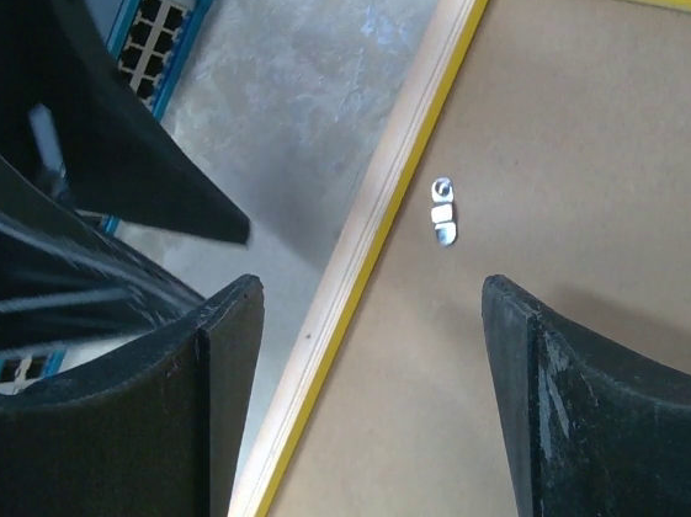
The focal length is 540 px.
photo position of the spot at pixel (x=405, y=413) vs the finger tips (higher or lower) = lower
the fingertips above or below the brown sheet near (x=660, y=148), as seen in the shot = below
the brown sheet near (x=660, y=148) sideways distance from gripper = 3 inches to the right
